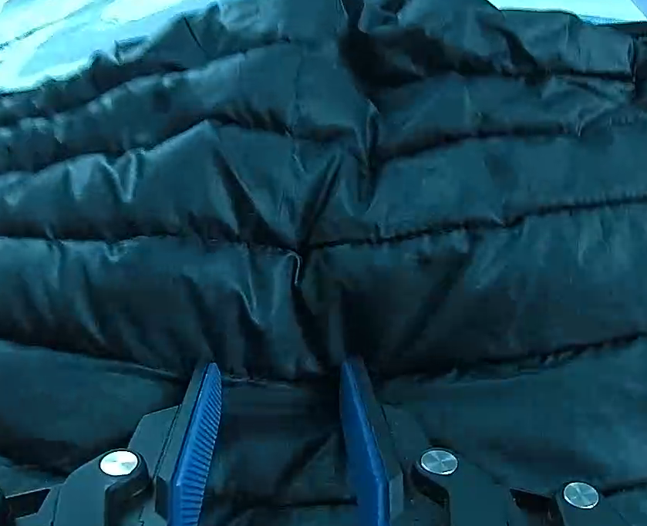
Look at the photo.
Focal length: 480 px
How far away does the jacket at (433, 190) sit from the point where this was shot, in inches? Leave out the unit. 6
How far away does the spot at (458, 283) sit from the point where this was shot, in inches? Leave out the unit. 5
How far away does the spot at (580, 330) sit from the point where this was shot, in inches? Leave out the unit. 5
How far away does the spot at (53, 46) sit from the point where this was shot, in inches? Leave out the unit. 14
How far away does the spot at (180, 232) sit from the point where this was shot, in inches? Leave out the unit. 6
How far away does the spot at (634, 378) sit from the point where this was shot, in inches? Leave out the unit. 5
